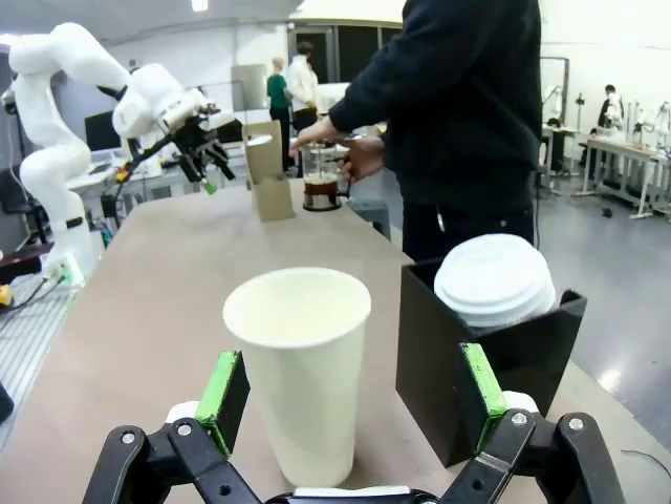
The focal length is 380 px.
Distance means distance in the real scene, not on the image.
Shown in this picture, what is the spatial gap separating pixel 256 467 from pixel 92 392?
9.13 inches

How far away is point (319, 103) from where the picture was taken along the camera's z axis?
15.720ft

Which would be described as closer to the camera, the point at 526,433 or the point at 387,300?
the point at 526,433

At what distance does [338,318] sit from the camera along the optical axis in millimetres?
264

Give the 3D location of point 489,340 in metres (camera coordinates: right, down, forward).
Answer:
(0.096, 0.050, 0.222)

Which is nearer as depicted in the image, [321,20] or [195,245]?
[195,245]

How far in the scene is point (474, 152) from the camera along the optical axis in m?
0.577

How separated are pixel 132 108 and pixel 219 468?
2.817ft

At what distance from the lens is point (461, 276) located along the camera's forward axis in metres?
0.277

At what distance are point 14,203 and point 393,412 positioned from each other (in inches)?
130.07

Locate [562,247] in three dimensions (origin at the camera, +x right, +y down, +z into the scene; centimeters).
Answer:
(191.1, -11.4, 282.6)

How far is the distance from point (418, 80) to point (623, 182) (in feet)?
16.210

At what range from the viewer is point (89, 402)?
0.350 metres

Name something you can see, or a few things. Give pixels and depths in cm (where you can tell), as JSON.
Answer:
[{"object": "tall white paper cup", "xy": [302, 368], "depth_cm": 19.7}, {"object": "black box", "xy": [493, 352]}]

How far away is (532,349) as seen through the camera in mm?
243

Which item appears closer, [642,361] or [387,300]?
[387,300]

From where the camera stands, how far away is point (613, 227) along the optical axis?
3.201m

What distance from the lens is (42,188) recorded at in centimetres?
76.7
